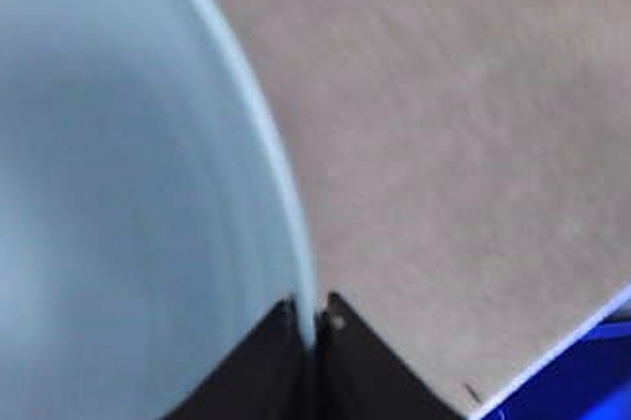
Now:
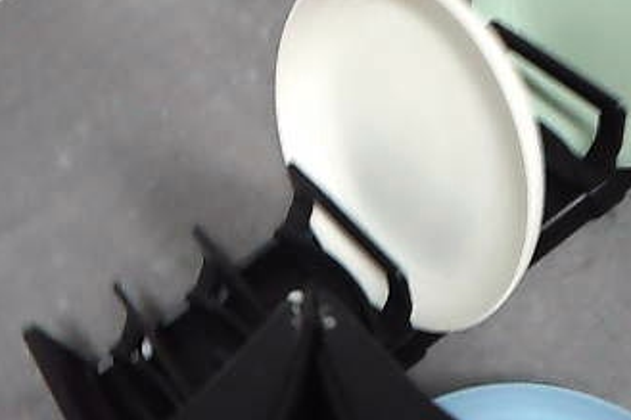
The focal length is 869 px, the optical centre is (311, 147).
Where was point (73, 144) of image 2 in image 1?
out of view
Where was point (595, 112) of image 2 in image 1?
out of view
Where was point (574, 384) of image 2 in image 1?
out of view
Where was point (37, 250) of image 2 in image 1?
out of view
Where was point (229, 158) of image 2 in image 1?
out of view
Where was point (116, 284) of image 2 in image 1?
out of view
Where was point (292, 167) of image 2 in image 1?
out of view
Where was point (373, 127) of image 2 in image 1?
out of view
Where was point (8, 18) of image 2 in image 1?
out of view
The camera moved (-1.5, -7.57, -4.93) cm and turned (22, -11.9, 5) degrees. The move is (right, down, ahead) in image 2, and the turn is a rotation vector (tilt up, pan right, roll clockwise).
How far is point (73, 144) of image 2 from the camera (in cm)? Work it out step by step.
In image 1: out of view, so can't triangulate
Estimated depth ≈ 67.2 cm
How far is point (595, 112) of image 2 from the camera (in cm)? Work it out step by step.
In image 1: out of view, so can't triangulate
Estimated depth ≈ 48.6 cm
